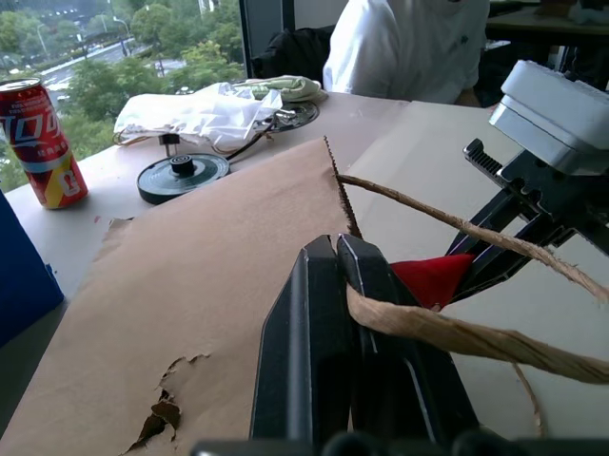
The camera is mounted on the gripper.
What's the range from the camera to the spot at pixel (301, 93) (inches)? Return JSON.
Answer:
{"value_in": 28.0}
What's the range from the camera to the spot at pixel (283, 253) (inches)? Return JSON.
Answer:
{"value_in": 5.1}
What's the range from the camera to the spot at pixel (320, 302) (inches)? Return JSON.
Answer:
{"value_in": 2.5}
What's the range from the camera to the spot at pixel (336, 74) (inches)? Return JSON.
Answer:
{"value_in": 32.3}
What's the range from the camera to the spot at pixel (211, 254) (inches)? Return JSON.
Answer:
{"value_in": 6.0}
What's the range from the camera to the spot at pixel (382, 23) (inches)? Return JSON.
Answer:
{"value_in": 30.9}
